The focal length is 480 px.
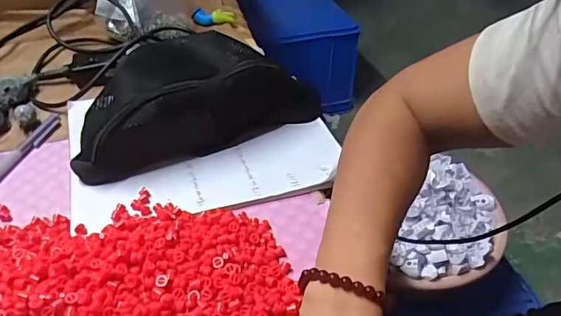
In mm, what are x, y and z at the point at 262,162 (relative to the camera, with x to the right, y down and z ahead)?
(-20, 5, 543)

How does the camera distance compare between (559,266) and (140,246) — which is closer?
(140,246)

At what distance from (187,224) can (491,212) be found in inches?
26.40

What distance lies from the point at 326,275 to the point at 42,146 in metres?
0.43

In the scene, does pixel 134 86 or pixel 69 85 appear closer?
pixel 134 86

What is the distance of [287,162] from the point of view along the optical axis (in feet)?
1.79

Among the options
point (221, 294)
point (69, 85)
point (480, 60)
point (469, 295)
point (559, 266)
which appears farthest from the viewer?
point (559, 266)

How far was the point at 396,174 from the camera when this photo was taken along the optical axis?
369 mm

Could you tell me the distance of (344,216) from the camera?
347 mm

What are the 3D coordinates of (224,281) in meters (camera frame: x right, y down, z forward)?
(-0.046, 0.102, 0.400)

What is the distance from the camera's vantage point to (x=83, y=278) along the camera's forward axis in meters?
0.39

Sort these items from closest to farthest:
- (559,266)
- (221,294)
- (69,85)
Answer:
(221,294)
(69,85)
(559,266)

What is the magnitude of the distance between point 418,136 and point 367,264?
122mm

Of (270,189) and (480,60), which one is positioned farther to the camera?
(270,189)

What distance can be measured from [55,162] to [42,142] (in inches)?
1.74

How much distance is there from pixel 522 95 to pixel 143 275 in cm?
31.1

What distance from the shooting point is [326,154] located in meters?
0.56

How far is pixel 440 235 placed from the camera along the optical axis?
0.82m

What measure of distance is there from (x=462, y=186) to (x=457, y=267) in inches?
6.68

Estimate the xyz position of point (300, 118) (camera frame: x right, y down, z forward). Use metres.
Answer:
(0.026, -0.050, 0.616)

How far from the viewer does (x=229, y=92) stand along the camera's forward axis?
0.55 meters

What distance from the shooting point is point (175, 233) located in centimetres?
43.3

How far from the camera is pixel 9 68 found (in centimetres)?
74.1
